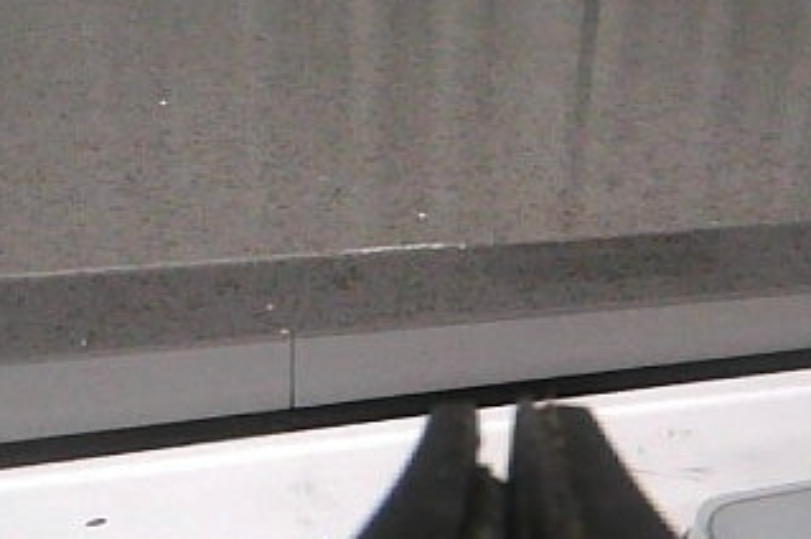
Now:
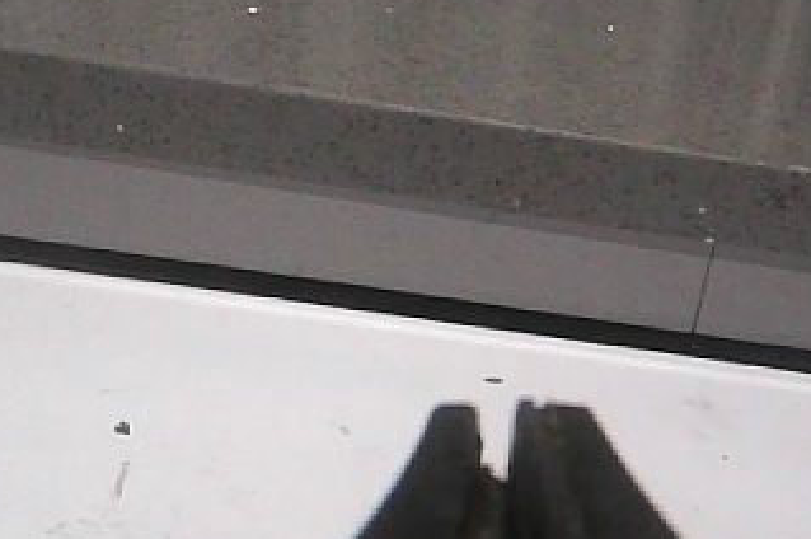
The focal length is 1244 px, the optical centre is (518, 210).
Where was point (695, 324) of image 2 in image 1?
[292, 400]
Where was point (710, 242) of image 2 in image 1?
[286, 332]
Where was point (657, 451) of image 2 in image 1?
out of view
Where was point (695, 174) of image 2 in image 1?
[255, 277]
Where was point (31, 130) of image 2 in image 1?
out of view
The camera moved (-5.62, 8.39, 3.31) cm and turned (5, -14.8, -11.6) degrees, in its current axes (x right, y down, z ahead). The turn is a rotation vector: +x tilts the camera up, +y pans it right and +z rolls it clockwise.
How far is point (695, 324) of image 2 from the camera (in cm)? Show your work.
In image 1: (292, 400)
Lens distortion: small
Corrected for the turn = (292, 400) rotated by (-5, 14.8, 11.6) degrees = (568, 491)
Parallax in y = 491 − 324 = 167 px
Pixels from centre = 491 − 210 = 281 px
Depth = (focal length × move down − pixels from centre × move ahead) / parallax = (1244 × 8.39 − 281 × 3.31) / 167 = (10437.16 − 930.11) / 167 = 9507.05 / 167 = 56.9 cm
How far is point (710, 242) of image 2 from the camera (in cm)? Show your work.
In image 1: (286, 332)
Lens distortion: small
Corrected for the turn = (286, 332) rotated by (-5, 14.8, 11.6) degrees = (577, 423)
Parallax in y = 423 − 242 = 181 px
Pixels from centre = 423 − 210 = 213 px
Depth = (focal length × move down − pixels from centre × move ahead) / parallax = (1244 × 8.39 − 213 × 3.31) / 181 = (10437.16 − 705.03) / 181 = 9732.13 / 181 = 53.8 cm
